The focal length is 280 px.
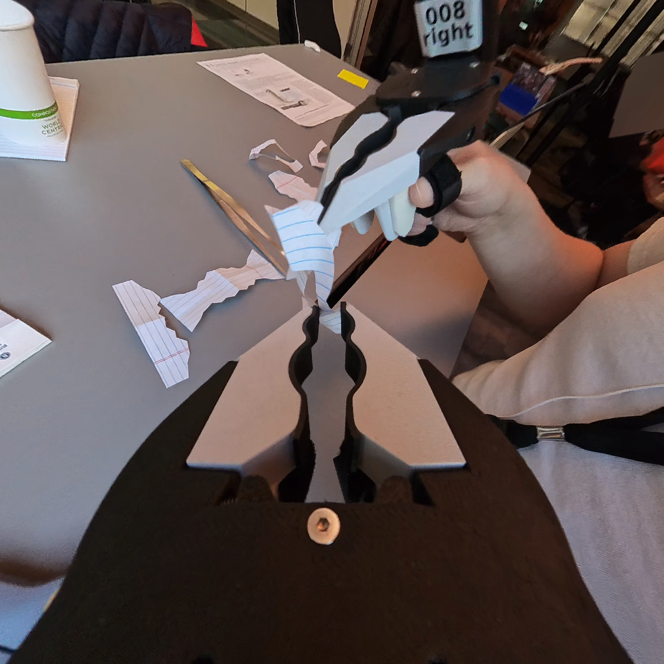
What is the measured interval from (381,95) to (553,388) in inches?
9.86

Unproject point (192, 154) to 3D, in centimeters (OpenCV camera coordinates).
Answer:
(-20.8, -26.3, 41.3)

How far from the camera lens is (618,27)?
3041mm

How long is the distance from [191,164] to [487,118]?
0.392 m

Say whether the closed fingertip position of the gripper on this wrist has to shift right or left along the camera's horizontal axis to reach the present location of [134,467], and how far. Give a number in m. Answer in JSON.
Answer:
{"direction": "left", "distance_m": 0.045}

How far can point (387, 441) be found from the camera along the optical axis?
0.225 ft

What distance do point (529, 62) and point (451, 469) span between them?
202.07 inches

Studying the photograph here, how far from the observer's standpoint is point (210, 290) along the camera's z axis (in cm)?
29.2

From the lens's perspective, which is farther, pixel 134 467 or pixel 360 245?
pixel 360 245

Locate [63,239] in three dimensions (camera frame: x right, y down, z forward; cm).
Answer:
(-27.5, -9.5, 28.5)

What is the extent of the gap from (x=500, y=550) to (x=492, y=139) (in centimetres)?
184.2

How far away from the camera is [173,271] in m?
0.300

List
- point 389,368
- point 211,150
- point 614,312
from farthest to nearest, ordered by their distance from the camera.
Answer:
point 211,150
point 614,312
point 389,368

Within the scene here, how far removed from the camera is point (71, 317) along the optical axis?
248 mm

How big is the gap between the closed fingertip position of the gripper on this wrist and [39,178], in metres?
0.405

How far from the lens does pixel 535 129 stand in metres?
3.135

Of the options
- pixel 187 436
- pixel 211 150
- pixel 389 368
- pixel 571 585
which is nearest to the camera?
pixel 571 585

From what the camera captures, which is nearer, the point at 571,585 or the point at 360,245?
the point at 571,585

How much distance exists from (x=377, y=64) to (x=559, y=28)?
365.9 cm

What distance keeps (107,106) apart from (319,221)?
513mm

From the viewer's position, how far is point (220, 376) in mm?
89

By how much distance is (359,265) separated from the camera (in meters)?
0.401

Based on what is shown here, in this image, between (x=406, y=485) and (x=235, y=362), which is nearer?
(x=406, y=485)

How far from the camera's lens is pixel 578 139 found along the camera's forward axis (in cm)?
383.3

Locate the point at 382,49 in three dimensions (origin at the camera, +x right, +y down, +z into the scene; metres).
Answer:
(0.475, -2.664, 2.628)

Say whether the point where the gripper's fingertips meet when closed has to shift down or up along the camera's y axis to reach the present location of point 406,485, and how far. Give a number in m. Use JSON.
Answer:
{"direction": "down", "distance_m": 0.047}

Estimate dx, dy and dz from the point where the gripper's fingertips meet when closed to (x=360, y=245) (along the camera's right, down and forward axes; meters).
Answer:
(0.042, -0.113, 0.255)
